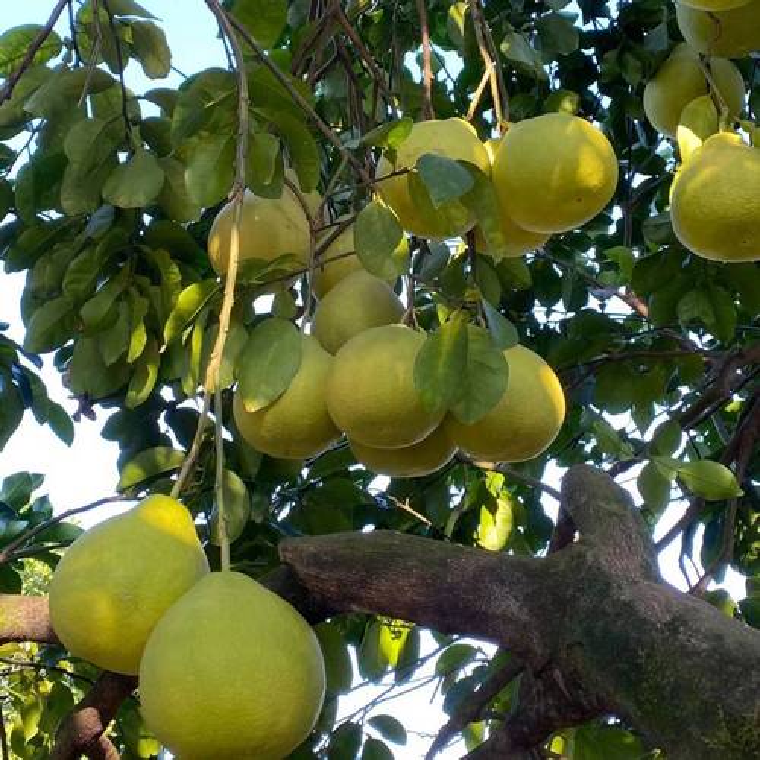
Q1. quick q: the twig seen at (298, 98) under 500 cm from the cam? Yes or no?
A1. yes

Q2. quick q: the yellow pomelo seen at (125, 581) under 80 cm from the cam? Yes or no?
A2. no

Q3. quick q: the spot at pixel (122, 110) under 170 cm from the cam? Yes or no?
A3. no

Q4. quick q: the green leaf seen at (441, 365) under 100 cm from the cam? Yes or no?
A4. no

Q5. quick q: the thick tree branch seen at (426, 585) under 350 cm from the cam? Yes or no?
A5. yes

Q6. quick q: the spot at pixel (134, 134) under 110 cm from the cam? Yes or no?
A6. no

